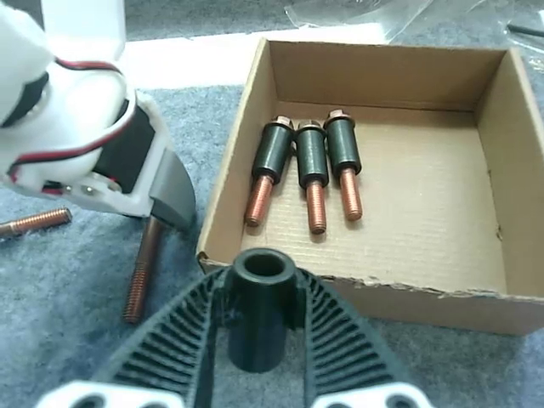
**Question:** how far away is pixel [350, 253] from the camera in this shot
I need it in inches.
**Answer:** Roughly 8.3 inches from the viewpoint.

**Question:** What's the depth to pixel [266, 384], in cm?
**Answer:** Estimated at 17.8 centimetres.

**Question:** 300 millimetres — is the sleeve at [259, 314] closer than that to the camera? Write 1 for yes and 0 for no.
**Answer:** 1

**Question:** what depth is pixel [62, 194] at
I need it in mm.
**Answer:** That's 144 millimetres.

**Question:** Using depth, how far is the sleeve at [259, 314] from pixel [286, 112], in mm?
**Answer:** ~190 millimetres

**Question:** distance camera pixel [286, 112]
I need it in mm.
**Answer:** Roughly 275 millimetres from the viewpoint.

